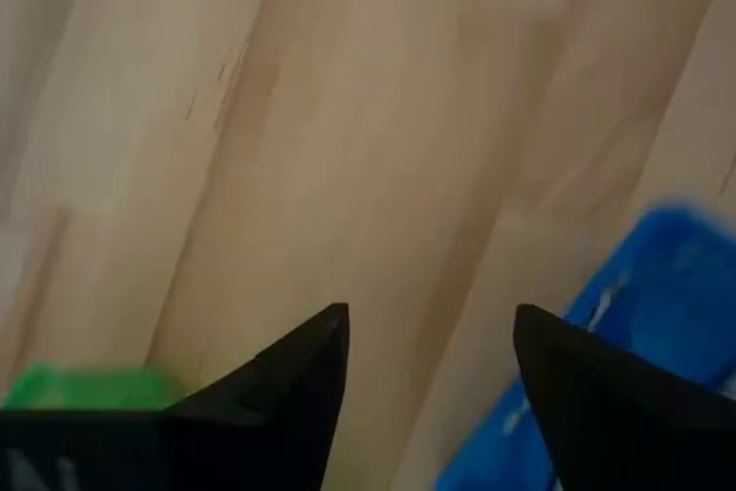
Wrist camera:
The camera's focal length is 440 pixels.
- How far must the arm move sideways so the gripper is aligned with the blue basket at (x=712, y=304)?
- Right 0.108 m
- How much more must the gripper move forward for its fingers to be level with the blue basket?
- Approx. 0.051 m
